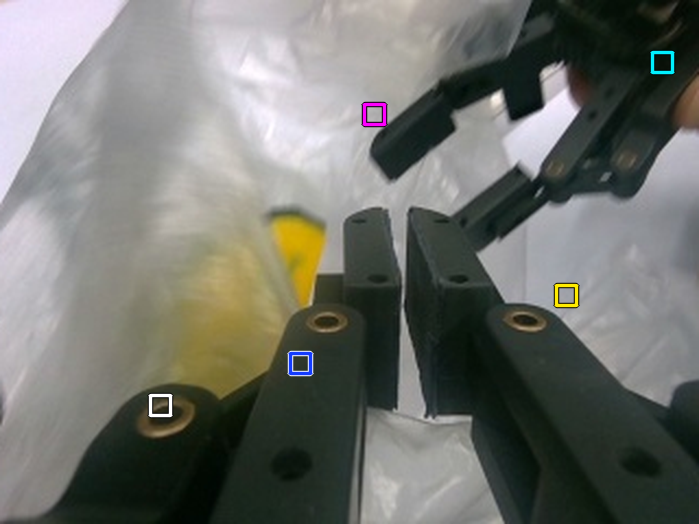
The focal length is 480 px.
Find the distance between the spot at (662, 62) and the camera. The camera is 16.0 centimetres from the spot at (662, 62).
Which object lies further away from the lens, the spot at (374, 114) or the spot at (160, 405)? I think the spot at (374, 114).
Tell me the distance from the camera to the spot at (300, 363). The spot at (300, 363) sits about 6.8 centimetres away.
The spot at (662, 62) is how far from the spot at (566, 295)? Close to 15.1 centimetres.
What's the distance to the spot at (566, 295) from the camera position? I'd estimate 27.9 centimetres.
